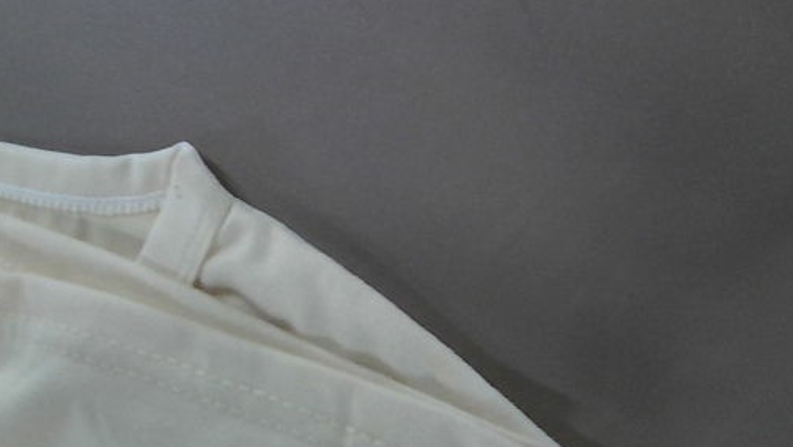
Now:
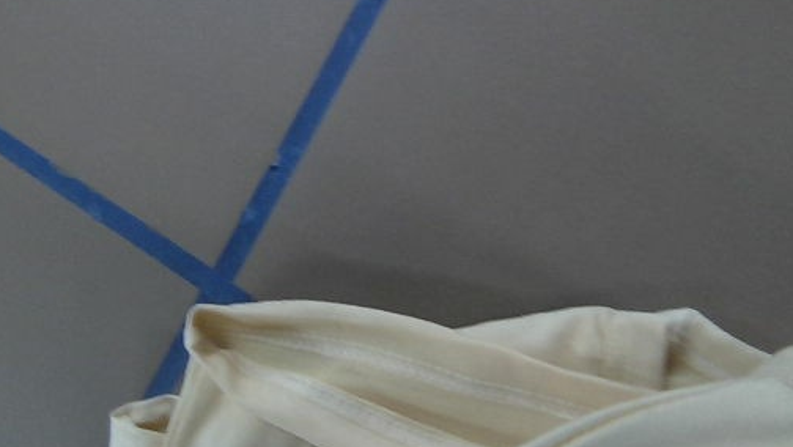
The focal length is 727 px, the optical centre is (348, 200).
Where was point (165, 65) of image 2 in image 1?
out of view
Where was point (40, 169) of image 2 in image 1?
out of view
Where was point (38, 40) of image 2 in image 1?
out of view
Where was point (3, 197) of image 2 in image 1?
out of view
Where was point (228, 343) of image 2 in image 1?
out of view
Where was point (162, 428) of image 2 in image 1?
out of view
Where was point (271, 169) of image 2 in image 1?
out of view
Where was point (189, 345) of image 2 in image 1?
out of view
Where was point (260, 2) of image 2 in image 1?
out of view
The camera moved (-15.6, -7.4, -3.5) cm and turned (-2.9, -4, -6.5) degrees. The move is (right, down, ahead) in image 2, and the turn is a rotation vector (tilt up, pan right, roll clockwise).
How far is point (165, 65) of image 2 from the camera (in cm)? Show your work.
Same point in image 1: out of view, so can't triangulate
Depth ~ 28.7 cm
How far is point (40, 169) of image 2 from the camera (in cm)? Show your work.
Same point in image 1: out of view, so can't triangulate
Depth ~ 30.9 cm
